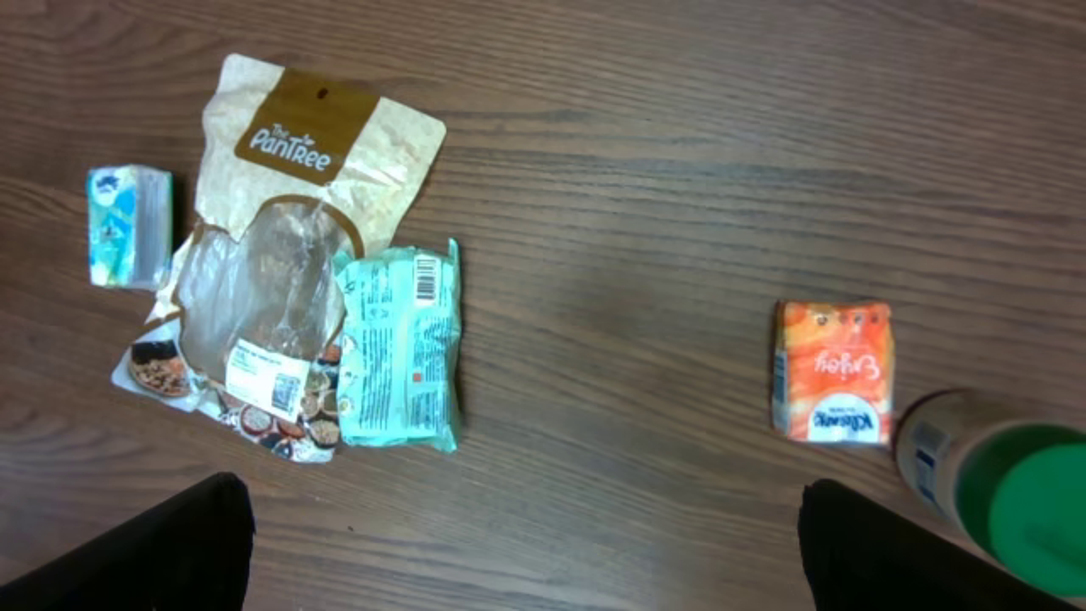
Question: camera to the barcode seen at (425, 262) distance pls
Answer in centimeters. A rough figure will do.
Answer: 32 centimeters

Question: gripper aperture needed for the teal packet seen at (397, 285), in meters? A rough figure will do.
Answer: 0.07 meters

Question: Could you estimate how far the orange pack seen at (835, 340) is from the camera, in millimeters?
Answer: 281 millimeters

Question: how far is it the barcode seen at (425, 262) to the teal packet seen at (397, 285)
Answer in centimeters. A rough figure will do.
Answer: 2 centimeters

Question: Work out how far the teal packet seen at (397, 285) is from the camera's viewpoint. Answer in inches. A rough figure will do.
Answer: 13 inches

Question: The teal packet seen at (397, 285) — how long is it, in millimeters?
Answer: 115 millimeters

